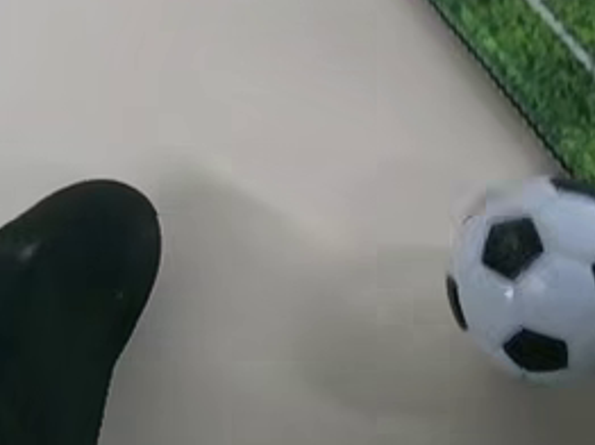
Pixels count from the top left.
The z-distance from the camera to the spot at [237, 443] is 102 millimetres.
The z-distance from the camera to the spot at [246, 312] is 112 millimetres.
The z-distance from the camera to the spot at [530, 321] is 91 millimetres.
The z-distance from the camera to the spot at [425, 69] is 135 millimetres.
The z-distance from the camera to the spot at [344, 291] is 113 millimetres.
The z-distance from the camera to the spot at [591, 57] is 133 millimetres.
